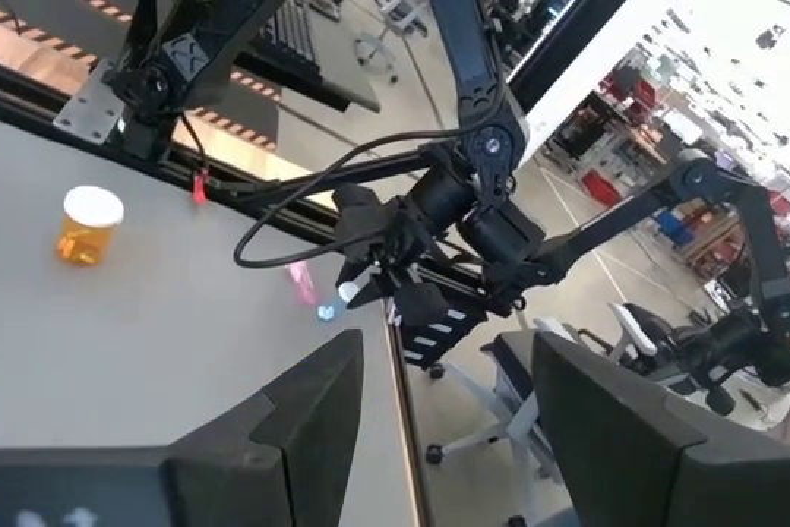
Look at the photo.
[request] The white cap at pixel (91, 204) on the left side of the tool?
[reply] yes
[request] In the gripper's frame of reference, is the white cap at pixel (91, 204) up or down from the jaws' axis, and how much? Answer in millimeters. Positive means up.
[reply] -35
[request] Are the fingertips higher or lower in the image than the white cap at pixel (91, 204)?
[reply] lower
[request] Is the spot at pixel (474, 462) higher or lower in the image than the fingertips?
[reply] lower
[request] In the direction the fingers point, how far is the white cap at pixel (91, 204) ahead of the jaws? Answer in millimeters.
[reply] 317
